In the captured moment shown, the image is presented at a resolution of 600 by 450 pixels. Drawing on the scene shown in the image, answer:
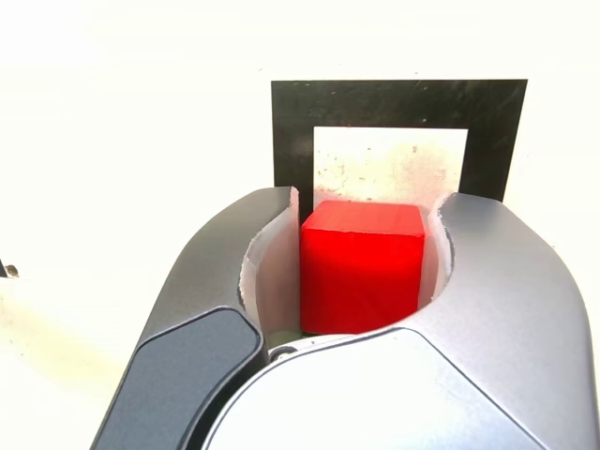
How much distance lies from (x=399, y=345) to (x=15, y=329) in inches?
10.72

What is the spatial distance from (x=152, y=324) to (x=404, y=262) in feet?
0.250

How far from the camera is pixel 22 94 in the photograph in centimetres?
17.4

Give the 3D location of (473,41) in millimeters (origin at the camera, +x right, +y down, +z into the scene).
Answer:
(65, -67, 133)

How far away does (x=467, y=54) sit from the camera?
5.32 inches

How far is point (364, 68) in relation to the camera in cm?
14.3

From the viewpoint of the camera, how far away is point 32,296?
0.223 meters

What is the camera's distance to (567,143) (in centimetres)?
13.9

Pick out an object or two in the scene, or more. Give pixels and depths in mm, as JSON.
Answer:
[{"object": "red cube", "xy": [361, 266], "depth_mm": 119}]

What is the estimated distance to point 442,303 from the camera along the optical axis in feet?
0.221

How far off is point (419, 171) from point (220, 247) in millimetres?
98

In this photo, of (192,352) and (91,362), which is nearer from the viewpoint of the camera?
(192,352)

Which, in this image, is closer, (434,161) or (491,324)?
(491,324)

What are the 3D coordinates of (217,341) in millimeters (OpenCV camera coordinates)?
(-15, 22, 69)

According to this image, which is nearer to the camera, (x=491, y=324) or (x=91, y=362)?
(x=491, y=324)

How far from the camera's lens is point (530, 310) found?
0.213ft

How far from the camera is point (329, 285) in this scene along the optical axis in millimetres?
123

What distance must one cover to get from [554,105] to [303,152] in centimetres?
9.8
